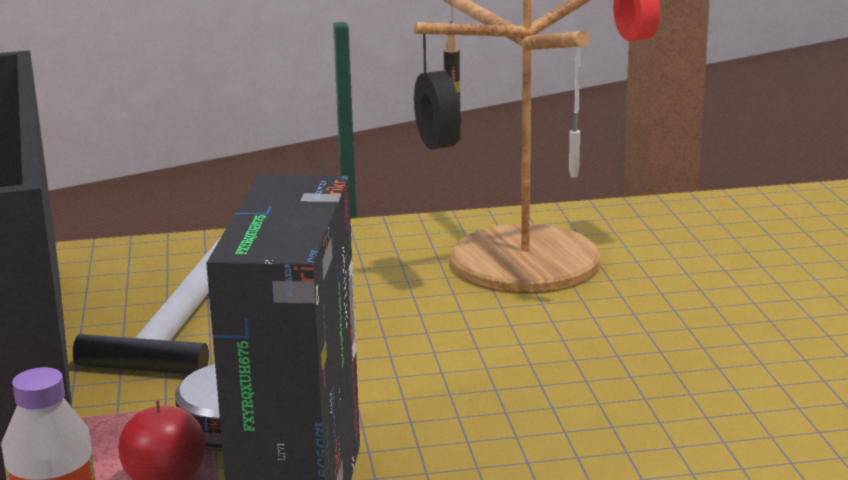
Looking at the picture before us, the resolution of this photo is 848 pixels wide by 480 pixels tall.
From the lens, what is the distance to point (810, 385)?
3.700 feet

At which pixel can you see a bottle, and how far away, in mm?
(45, 432), 865 mm

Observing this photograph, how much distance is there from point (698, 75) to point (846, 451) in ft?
7.967

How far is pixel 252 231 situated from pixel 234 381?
0.094 m

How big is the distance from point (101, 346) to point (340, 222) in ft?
1.073

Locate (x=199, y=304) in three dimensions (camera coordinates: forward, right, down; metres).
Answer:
(1.292, -0.206, 0.059)

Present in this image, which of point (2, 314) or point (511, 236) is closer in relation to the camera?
point (2, 314)

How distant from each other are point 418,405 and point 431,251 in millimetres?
310

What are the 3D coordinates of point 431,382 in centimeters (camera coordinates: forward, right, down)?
(114.5, 0.6, 11.6)

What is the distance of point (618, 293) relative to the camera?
1.296 meters

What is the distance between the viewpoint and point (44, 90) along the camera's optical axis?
376.9 cm

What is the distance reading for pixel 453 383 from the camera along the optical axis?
1.143 metres

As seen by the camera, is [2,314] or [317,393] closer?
[317,393]

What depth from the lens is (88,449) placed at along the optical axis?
0.887 m

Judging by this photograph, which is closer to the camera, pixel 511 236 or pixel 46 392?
pixel 46 392

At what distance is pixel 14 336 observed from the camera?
38.61 inches

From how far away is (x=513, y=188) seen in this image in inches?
149.96

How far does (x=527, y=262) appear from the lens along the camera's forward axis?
1.331 meters
